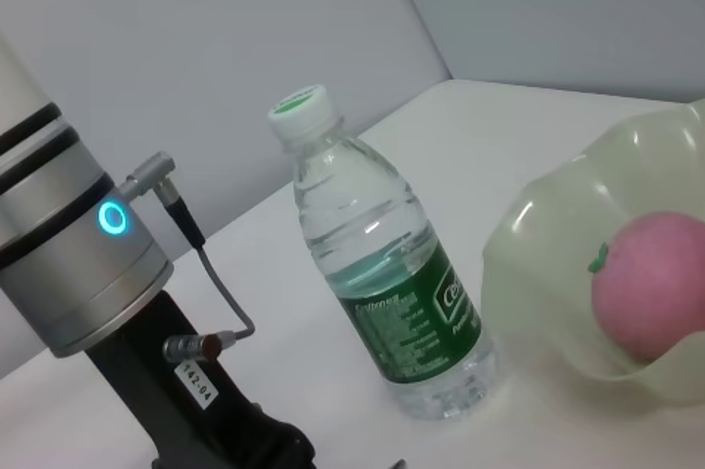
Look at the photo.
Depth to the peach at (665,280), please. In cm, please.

About 39.0 cm from the camera.

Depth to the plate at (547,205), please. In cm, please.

About 50.4 cm from the camera.

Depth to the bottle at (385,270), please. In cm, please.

About 42.5 cm from the camera.

